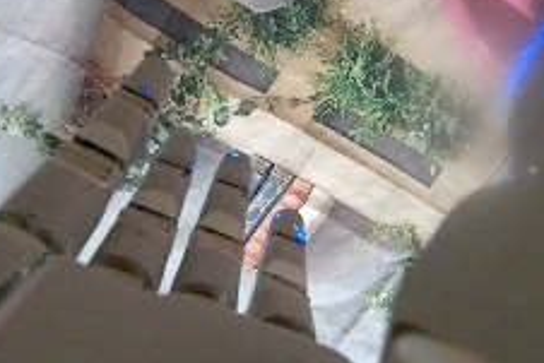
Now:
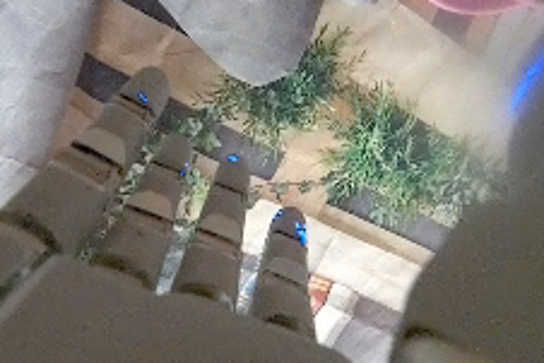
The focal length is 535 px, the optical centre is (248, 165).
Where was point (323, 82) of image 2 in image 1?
[315, 15]
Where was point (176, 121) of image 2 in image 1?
[192, 35]
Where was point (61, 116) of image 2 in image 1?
[98, 25]
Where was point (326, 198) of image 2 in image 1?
[312, 114]
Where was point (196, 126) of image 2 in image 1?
[207, 41]
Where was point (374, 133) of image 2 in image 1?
[357, 63]
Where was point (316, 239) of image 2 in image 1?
[301, 148]
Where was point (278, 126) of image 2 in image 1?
[274, 48]
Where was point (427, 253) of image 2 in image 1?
[396, 171]
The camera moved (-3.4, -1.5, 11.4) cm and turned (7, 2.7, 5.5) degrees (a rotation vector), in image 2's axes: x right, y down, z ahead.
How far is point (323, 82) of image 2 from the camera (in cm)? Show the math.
Match in image 1: (315, 15)
Lens distortion: small, but non-square pixels can throw off triangulation
Estimated depth ≈ 48.6 cm
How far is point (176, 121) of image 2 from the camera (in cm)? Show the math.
Match in image 1: (192, 35)
Lens distortion: small, but non-square pixels can throw off triangulation
Estimated depth ≈ 46.9 cm
